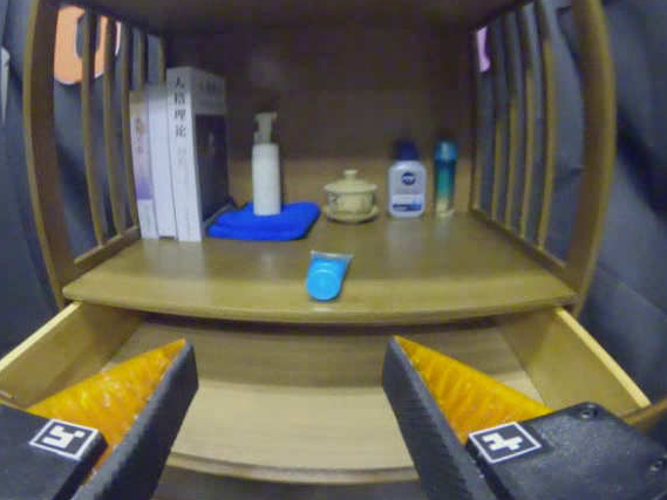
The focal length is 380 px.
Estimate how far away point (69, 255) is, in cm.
35.4
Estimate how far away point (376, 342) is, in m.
0.424
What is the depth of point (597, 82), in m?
0.238
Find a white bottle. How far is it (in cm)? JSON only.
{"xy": [266, 150], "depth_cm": 59.2}
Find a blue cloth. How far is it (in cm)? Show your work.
Location: (235, 226)
Edge pixels: (212, 223), (314, 220)
Size in the image = sqrt((314 - 212)^2 + (223 - 220)^2) = 102 px
Real size ≈ 14.8 cm
Distance = focal length * real size / size in the image = 380 * 14.8 / 102 = 55.1 cm
